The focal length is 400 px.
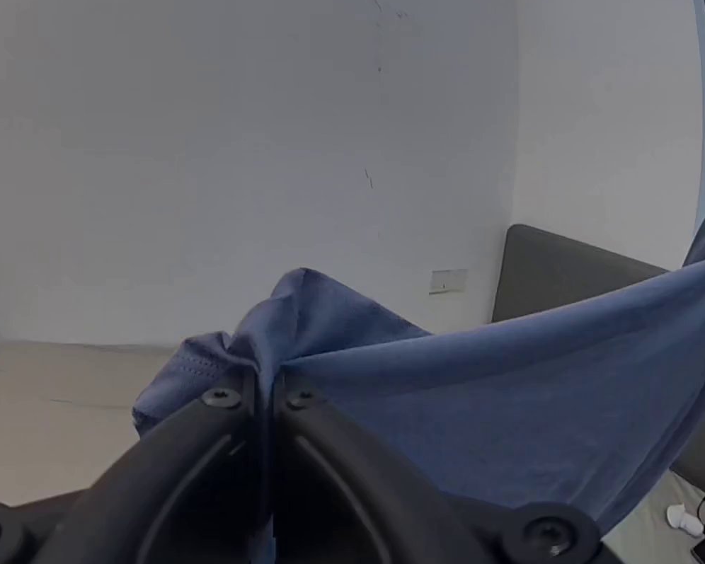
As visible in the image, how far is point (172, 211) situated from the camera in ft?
3.881

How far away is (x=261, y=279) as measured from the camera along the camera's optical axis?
136.4 centimetres

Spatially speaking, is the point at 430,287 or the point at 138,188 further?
the point at 430,287

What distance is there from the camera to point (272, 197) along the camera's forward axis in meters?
1.282

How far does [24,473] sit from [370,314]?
1.015 metres

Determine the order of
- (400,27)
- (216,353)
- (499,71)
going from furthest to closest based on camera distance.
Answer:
(499,71) > (400,27) > (216,353)

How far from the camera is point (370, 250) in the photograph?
4.828 ft

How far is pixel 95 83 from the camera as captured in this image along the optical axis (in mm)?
951

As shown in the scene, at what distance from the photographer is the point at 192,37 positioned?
3.323 feet

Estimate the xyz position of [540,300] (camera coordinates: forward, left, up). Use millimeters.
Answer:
(1442, -708, -94)

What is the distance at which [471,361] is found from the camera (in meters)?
0.160

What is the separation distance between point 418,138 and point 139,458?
4.807ft

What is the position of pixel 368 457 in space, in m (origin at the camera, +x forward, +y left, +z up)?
(0.077, -0.004, -0.035)

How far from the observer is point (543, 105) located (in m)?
1.385

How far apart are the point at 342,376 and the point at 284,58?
126.2cm

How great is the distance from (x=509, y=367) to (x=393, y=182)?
4.297 feet

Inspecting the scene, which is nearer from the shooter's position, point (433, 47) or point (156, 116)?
point (156, 116)

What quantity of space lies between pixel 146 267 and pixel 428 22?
1345 mm

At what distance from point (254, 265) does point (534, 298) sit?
1048 millimetres

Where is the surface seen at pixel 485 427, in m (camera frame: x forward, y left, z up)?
(0.160, -0.057, -0.061)

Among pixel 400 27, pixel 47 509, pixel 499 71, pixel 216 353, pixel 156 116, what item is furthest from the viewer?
pixel 499 71

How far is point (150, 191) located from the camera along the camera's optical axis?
113.5 cm

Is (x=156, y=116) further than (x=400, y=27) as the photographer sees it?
No
